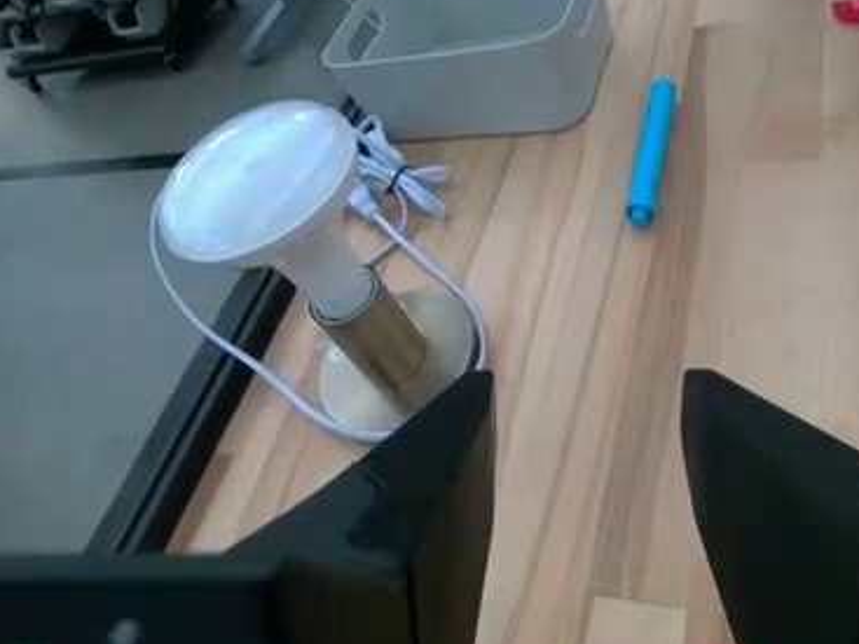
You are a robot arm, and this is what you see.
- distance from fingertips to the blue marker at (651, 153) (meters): 0.386
